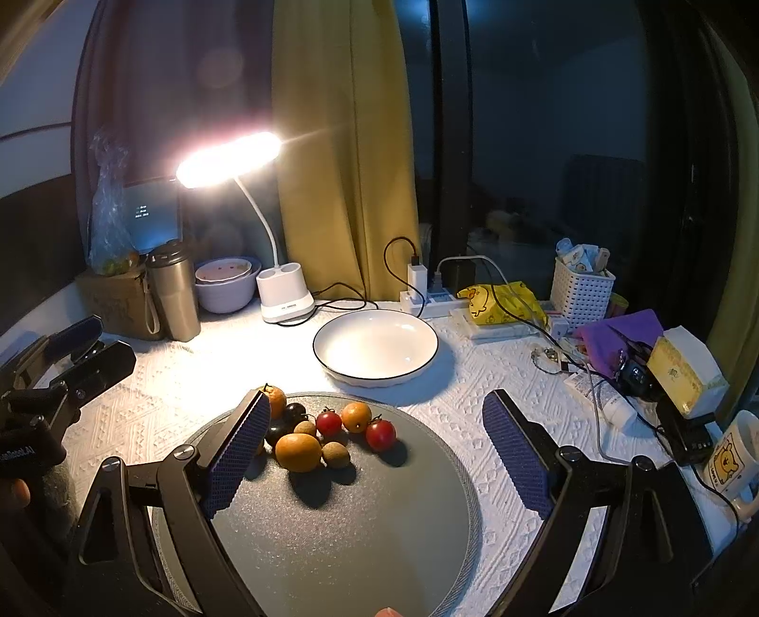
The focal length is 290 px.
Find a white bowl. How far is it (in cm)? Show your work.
Pixel: (380, 348)
Endpoints: (313, 350), (438, 346)
Size in pixels = sqrt((438 - 313)^2 + (350 - 346)^2) = 125 px
True size ≈ 17.4 cm
Depth = focal length * true size / size in pixels = 290 * 17.4 / 125 = 40.4 cm
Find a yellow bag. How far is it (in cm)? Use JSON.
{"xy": [483, 309], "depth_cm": 45.0}
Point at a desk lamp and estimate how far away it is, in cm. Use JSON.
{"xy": [285, 296], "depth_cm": 54.5}
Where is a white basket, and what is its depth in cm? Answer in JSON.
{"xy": [581, 296], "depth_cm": 41.4}
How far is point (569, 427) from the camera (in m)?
0.27
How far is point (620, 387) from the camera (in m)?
0.29
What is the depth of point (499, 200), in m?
0.55
